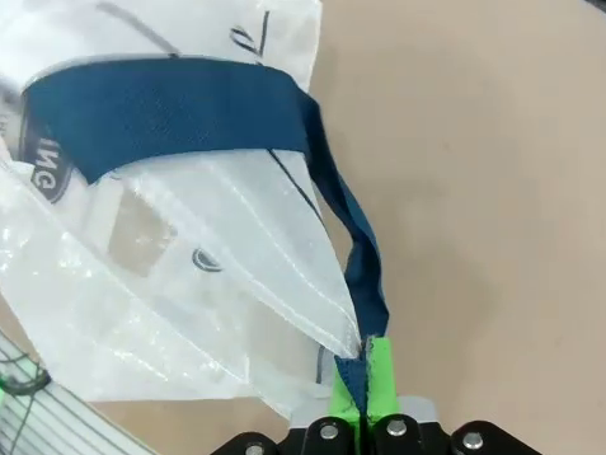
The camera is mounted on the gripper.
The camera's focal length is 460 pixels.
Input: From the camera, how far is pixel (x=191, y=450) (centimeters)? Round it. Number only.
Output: 41
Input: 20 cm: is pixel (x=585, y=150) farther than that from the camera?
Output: yes
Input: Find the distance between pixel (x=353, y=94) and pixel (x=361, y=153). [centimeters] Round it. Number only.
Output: 6
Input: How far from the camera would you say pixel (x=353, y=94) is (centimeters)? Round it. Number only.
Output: 40
